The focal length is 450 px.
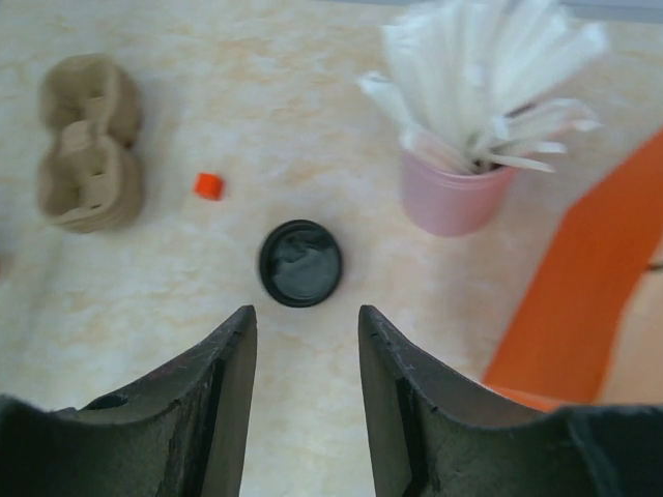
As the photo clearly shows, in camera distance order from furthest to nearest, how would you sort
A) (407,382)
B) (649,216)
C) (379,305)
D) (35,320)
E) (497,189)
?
1. (35,320)
2. (379,305)
3. (497,189)
4. (649,216)
5. (407,382)

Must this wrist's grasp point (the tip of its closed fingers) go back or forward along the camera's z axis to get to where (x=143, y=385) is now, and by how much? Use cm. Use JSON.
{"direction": "back", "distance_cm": 6.6}

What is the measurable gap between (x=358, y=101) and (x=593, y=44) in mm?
298

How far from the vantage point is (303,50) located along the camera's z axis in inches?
23.24

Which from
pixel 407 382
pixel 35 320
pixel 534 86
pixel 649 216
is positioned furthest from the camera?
pixel 35 320

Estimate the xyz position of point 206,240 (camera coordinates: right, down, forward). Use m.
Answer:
(-0.152, -0.009, 0.539)

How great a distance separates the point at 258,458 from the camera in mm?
468

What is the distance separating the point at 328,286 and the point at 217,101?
29.9 cm

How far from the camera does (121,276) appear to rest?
0.54 meters

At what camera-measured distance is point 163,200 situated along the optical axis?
56.2 cm

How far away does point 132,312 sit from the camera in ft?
1.74

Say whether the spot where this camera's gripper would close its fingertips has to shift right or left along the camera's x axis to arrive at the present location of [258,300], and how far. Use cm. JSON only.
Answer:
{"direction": "left", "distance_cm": 7.6}

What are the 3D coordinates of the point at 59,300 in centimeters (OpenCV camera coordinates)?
(-34.1, 6.6, 54.7)

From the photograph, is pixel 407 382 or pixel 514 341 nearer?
pixel 407 382

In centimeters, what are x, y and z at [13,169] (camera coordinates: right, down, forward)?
(-44.5, -11.1, 60.9)

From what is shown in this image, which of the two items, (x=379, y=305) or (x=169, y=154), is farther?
(x=169, y=154)

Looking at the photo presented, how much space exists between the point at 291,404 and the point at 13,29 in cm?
70.9

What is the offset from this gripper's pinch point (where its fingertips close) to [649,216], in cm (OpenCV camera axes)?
(17.9, -3.8, 9.5)

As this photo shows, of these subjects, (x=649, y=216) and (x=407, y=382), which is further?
(x=649, y=216)

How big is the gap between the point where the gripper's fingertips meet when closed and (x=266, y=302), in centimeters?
36.8

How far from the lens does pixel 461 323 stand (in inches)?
18.66

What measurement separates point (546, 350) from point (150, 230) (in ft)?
1.50

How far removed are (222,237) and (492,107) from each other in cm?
33.4

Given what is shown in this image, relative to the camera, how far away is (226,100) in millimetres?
587

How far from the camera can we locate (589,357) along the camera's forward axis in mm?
222

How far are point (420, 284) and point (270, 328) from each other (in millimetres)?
172

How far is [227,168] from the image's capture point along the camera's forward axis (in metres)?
0.56
